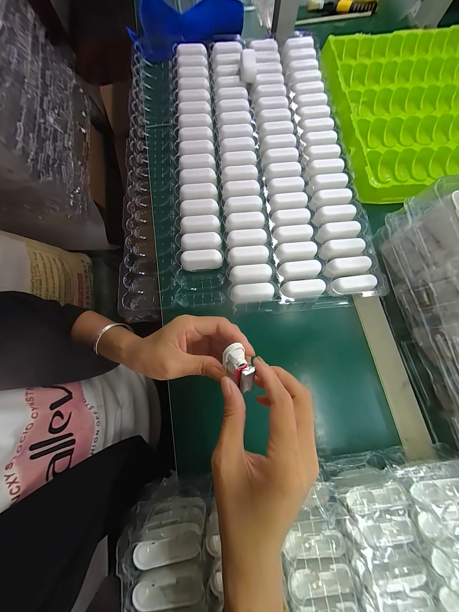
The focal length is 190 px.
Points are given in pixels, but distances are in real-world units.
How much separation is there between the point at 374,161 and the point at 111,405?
595mm

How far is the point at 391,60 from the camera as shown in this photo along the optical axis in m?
0.377

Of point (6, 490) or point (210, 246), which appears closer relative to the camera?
point (6, 490)

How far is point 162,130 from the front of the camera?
0.376m

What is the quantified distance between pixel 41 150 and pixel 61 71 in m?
0.431

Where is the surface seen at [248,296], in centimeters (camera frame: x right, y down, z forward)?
(2.7, -1.3, 27.8)

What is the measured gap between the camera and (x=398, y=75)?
0.394 meters

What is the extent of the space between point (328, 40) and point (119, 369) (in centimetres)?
75.0

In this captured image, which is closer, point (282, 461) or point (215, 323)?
point (282, 461)

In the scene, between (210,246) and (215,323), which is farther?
(210,246)

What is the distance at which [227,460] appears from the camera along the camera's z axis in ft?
0.465

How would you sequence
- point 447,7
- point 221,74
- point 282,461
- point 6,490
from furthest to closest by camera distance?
point 447,7
point 221,74
point 6,490
point 282,461

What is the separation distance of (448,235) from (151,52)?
0.635 meters

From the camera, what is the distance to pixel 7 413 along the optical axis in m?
0.162

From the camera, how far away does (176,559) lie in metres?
0.193

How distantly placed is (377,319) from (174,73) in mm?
589

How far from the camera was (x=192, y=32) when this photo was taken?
17.66 inches

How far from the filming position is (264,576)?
12.5 centimetres

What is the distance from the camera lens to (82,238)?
79.8cm

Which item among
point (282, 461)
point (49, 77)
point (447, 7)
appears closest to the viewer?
point (282, 461)

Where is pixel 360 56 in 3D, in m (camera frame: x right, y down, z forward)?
(0.271, -0.516, 0.403)

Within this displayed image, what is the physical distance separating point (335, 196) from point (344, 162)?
74 mm

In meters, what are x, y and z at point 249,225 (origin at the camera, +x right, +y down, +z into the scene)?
(0.031, -0.128, 0.307)
